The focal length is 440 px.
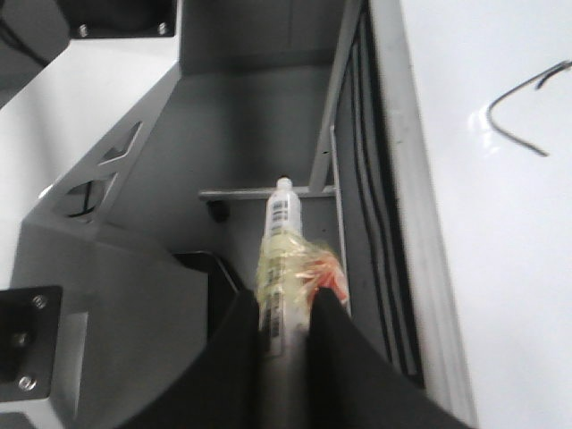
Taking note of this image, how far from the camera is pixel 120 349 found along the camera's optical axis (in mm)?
565

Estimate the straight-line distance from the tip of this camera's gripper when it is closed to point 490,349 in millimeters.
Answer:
126

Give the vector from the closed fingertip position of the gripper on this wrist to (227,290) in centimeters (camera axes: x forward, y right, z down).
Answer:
(84.3, -13.7, 15.6)

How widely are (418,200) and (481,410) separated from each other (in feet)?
0.34

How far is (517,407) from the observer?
0.19 metres

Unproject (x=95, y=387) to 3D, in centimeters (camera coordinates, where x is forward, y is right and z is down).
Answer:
(50.8, -22.3, 20.9)

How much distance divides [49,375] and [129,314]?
320mm

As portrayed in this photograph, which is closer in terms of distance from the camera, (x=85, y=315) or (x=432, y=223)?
(x=432, y=223)

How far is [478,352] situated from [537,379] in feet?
0.08

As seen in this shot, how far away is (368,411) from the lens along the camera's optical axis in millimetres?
65

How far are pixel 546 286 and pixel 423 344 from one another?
60 mm

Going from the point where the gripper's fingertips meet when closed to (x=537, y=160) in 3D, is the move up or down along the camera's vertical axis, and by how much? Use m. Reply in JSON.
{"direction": "up", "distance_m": 0.053}

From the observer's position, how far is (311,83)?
1307 millimetres

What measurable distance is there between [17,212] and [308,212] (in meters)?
0.78

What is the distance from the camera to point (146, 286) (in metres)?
0.65

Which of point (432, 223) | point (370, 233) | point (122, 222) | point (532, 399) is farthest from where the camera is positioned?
point (122, 222)

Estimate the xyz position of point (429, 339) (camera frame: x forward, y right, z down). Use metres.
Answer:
(0.209, 0.066, 0.064)

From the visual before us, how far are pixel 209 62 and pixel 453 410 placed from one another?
1240 millimetres

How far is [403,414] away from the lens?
0.06m

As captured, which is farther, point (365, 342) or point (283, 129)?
point (283, 129)

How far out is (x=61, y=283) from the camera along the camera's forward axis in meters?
0.47

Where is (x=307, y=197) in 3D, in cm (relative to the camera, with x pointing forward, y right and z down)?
(115.2, 4.8, -2.2)

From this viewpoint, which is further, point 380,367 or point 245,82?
point 245,82

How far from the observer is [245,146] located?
1.24 metres

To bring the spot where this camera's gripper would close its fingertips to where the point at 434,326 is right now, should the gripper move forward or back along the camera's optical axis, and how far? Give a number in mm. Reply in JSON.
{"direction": "forward", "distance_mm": 93}

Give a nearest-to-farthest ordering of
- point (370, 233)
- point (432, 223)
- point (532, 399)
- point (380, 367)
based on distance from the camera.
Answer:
point (380, 367) → point (532, 399) → point (432, 223) → point (370, 233)

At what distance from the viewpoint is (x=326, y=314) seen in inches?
3.85
